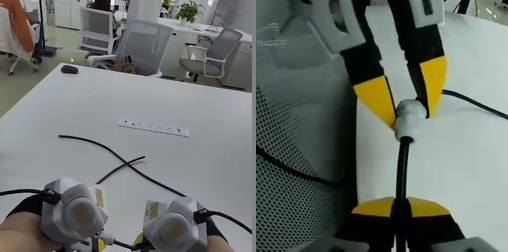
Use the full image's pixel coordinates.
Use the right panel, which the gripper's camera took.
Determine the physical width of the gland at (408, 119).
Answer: 1.8 cm
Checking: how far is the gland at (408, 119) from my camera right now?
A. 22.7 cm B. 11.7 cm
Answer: B.
